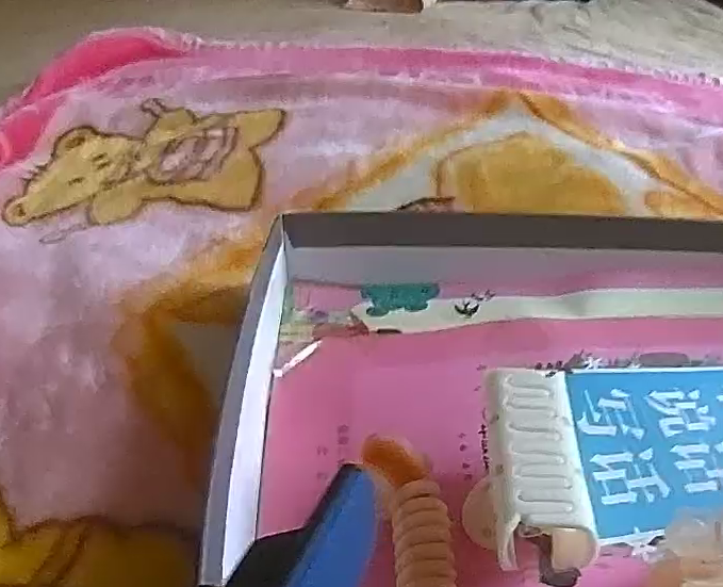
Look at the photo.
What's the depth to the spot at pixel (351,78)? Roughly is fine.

53 centimeters

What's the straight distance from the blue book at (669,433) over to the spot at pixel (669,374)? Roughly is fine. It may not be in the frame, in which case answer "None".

4 centimeters

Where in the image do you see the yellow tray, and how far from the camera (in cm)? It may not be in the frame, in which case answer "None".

None

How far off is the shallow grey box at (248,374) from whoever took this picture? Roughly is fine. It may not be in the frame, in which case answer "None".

23 centimeters

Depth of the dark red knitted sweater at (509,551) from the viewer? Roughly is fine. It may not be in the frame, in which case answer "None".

None

